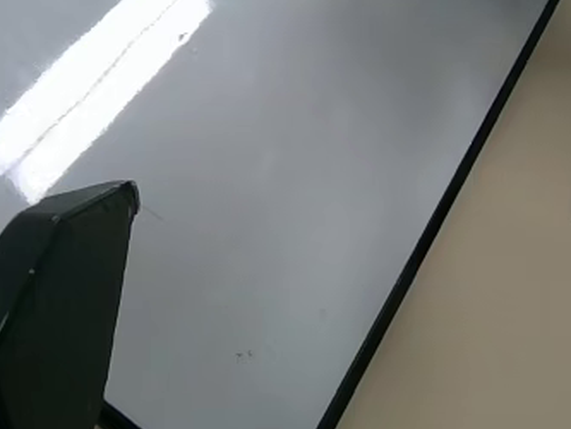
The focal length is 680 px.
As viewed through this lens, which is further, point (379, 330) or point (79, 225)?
point (379, 330)

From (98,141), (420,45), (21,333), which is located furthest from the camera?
(420,45)

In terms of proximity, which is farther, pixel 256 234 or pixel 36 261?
pixel 256 234

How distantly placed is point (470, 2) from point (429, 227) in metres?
0.09

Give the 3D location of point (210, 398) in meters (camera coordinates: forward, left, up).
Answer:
(0.164, 0.017, -0.043)

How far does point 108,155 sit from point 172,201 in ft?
0.06

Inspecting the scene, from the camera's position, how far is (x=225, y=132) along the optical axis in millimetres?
183

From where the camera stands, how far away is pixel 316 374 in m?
0.18

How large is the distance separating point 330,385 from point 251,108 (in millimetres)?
77

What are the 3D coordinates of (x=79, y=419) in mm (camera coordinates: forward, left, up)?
(81, 24, -24)

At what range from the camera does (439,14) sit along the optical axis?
0.23m

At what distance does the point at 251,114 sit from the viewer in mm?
188

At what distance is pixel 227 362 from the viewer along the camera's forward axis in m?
0.17

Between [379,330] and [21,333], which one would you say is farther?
[379,330]

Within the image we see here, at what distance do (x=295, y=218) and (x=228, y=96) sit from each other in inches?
1.52

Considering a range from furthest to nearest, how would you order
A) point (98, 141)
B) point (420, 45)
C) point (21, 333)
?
1. point (420, 45)
2. point (98, 141)
3. point (21, 333)

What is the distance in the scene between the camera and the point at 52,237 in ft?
0.25

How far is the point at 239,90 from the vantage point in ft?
0.62

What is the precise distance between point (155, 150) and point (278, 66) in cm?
4.7

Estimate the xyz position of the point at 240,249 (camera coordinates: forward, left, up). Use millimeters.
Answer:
(177, 11, -9)

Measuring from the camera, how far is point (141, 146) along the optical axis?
172 mm

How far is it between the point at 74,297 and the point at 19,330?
0.01 m

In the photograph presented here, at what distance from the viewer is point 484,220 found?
0.22m
